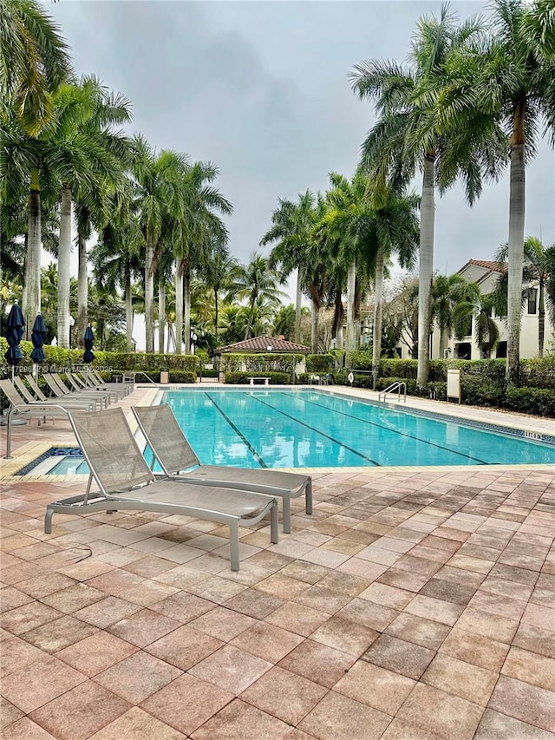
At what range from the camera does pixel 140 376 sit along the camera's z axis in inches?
1124

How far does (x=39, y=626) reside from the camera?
2721mm

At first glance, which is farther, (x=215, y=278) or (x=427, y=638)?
(x=215, y=278)

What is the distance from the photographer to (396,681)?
2320mm

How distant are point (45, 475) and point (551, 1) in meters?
16.0

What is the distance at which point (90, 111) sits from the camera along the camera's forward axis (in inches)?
775

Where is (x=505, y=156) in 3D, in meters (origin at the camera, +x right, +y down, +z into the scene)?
(8.26, -7.74, 18.69)

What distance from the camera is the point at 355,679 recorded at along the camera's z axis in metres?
2.33

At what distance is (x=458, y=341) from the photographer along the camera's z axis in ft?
130

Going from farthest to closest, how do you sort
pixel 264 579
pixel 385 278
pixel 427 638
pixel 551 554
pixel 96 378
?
pixel 385 278 > pixel 96 378 > pixel 551 554 > pixel 264 579 > pixel 427 638

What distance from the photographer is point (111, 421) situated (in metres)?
4.57

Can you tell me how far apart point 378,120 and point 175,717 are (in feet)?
79.1

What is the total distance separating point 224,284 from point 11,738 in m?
45.9

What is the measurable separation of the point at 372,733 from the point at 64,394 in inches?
456

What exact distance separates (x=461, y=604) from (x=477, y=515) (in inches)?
79.6

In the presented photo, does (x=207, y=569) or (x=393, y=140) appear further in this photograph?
(x=393, y=140)

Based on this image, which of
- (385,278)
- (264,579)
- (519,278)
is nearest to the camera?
(264,579)

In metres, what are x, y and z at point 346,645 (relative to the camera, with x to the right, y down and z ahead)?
(0.35, 1.39, 2.61)

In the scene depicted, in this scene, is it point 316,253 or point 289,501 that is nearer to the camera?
point 289,501

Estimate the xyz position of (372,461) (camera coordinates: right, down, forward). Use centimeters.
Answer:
(171, 166, 928)

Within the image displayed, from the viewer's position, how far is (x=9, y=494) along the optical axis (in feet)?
17.2

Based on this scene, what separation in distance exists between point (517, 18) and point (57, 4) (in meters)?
12.5

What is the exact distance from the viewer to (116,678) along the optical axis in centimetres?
229
